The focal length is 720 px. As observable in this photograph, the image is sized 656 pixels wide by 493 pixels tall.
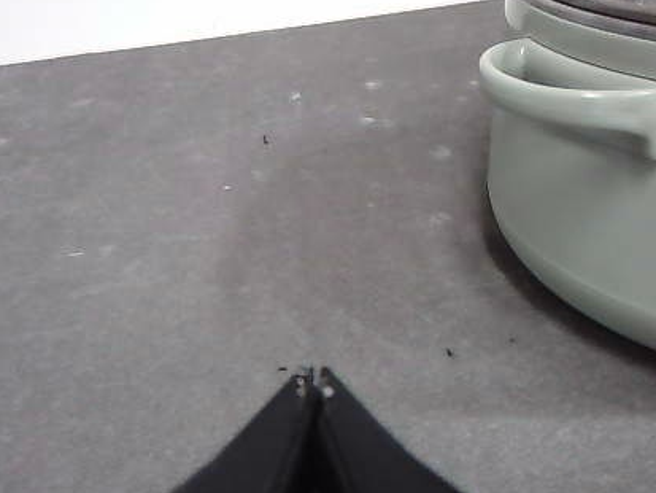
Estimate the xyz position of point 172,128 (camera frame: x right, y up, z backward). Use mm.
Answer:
(-119, 91, -548)

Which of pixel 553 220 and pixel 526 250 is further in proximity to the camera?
pixel 526 250

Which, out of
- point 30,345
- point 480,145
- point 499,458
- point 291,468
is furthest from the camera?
point 480,145

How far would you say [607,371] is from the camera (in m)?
0.29

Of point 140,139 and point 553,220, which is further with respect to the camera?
point 140,139

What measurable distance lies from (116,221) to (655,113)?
0.31 m

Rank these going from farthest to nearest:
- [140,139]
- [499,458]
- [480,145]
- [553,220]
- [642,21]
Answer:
1. [140,139]
2. [480,145]
3. [553,220]
4. [499,458]
5. [642,21]

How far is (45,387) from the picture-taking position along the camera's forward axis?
312 mm

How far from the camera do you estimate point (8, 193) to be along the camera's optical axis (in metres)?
0.48

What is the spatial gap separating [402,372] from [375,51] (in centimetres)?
42.2

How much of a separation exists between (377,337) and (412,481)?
0.23 meters

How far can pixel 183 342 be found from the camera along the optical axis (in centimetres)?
32.9

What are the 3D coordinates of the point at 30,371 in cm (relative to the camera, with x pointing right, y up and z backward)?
(-13.3, -5.6, -32.2)

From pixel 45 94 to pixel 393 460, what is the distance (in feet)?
2.08

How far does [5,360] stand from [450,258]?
218 mm

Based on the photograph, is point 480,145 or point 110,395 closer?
point 110,395

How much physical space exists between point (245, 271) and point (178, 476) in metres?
0.13

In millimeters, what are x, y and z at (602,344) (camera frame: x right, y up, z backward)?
(114, -41, -302)

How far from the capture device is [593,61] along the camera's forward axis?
0.24m

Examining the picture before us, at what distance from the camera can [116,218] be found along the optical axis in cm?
43.5

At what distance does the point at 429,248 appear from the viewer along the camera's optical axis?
0.38m

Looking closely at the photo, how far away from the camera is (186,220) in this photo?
16.79 inches

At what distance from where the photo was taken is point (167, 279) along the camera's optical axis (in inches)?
14.77
